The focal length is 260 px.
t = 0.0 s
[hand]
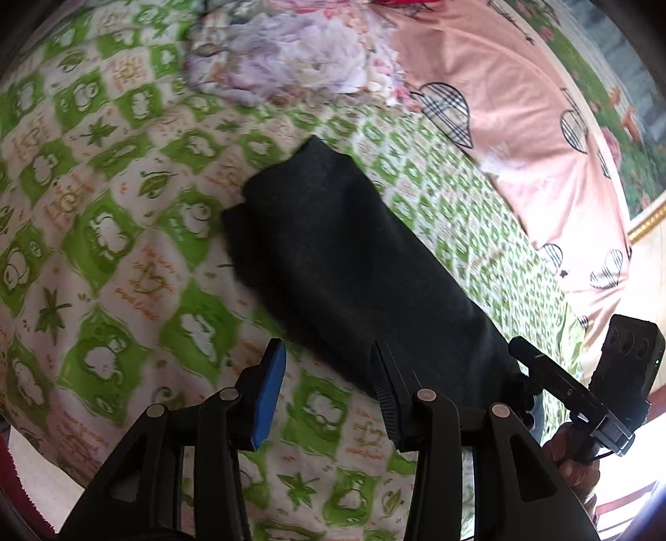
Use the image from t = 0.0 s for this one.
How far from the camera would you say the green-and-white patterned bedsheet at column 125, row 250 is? 0.103 meters
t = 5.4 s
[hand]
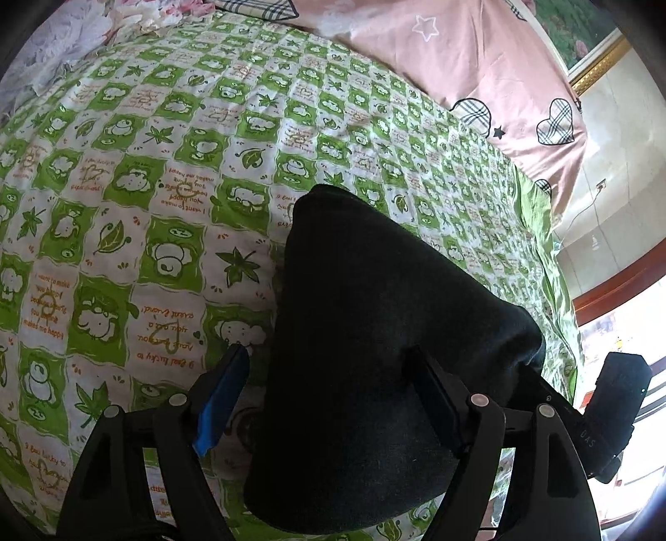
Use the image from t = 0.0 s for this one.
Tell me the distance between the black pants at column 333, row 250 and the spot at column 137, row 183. 0.132 meters
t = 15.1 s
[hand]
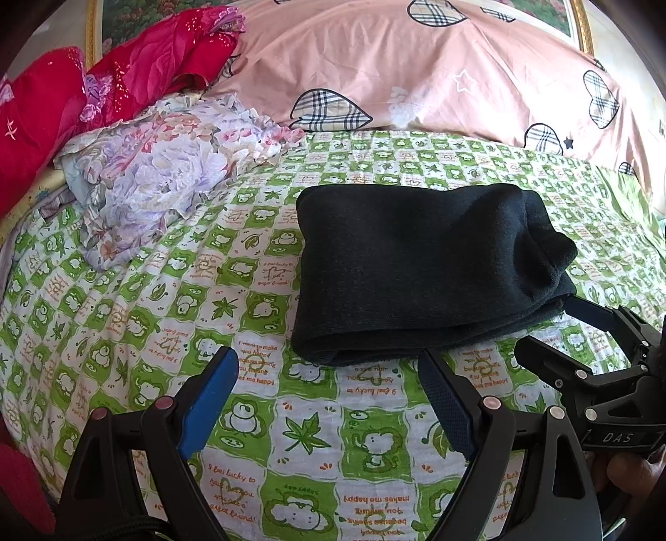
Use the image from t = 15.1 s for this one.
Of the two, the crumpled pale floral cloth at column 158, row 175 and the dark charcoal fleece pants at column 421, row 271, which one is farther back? the crumpled pale floral cloth
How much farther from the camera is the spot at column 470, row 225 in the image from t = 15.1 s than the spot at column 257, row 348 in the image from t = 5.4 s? 0.040 meters
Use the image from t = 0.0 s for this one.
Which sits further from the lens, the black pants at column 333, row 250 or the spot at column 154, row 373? the black pants at column 333, row 250
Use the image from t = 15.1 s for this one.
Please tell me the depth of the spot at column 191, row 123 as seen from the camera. 0.351 meters
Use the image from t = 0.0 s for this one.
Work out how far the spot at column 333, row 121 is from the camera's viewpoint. 0.278 meters
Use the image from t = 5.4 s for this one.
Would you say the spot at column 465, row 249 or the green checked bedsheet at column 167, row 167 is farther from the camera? the spot at column 465, row 249
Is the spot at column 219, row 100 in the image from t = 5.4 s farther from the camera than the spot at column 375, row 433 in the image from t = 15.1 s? yes
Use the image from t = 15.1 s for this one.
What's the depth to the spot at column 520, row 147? 0.415 meters
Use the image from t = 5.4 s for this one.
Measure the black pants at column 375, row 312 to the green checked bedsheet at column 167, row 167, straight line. 0.167 meters
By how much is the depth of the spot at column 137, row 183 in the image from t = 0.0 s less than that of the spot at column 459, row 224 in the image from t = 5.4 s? 0.215 meters
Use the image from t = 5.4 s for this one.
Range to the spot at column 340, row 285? 0.116 meters
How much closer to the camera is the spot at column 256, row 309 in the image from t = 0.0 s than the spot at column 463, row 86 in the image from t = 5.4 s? 0.246 meters
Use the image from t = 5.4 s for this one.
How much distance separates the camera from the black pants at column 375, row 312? 0.113 meters
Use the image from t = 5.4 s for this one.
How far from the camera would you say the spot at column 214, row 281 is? 0.135 meters
